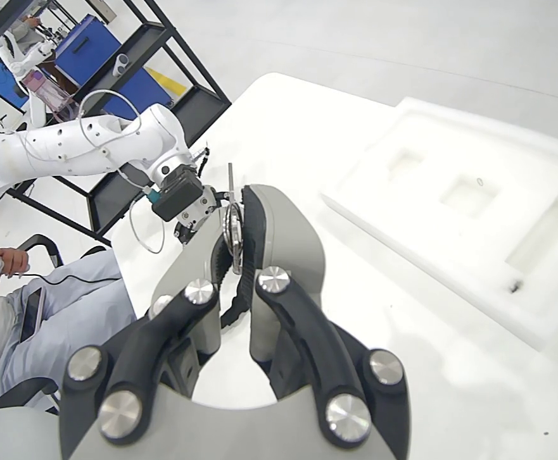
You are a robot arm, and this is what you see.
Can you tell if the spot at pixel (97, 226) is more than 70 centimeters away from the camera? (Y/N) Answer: Y
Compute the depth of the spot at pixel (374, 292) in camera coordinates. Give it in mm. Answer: Roughly 409 millimeters
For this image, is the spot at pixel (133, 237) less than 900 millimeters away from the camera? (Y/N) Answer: Y
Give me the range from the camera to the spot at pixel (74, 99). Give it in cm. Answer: Roughly 106.4 centimeters
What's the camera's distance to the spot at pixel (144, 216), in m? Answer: Roughly 0.701 meters
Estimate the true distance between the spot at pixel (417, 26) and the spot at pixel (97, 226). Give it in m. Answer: Roughly 1.671 meters
